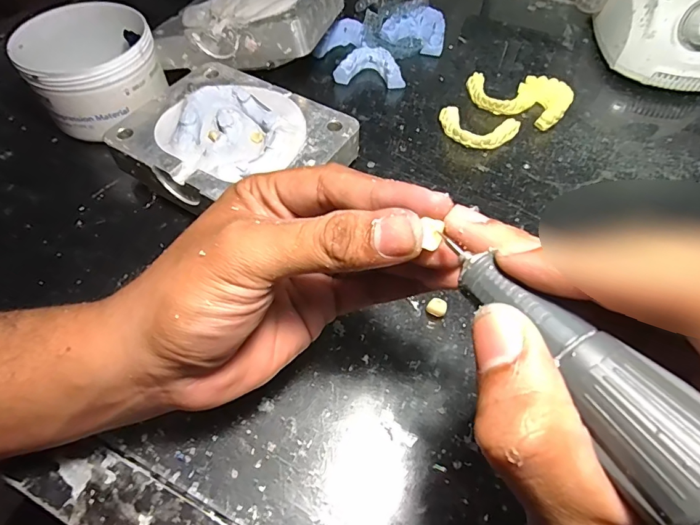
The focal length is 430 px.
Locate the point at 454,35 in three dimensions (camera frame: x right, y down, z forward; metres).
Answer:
(0.103, -0.224, 0.429)

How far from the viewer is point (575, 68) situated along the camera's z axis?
1.317 feet

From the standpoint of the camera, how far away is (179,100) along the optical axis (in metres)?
0.310

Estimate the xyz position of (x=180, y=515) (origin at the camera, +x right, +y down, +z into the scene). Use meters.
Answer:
(-0.078, 0.117, 0.200)

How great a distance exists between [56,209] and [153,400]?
194mm

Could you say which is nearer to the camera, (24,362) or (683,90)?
(24,362)

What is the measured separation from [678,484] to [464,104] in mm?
342

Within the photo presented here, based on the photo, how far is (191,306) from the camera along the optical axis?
0.497 ft

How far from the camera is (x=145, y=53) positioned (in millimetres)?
313

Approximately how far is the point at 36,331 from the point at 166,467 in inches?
3.59

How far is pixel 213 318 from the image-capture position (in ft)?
0.504

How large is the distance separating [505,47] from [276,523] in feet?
1.431

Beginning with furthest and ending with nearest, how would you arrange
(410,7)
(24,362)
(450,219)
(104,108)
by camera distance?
(410,7)
(104,108)
(24,362)
(450,219)

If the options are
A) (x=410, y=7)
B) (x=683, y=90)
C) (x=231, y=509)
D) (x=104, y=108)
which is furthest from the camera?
(x=410, y=7)

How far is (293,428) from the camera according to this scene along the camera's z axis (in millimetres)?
221

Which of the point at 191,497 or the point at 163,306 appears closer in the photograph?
the point at 163,306

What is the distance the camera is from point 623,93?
38.3 centimetres

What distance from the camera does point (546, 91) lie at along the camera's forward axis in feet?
1.184

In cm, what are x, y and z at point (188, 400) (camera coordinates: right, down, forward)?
(-6.6, 5.6, 17.7)

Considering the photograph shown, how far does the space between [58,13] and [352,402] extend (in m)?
0.357

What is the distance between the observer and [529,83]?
1.207 feet

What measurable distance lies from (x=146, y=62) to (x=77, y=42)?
8.0 cm

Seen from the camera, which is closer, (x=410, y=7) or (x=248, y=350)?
(x=248, y=350)
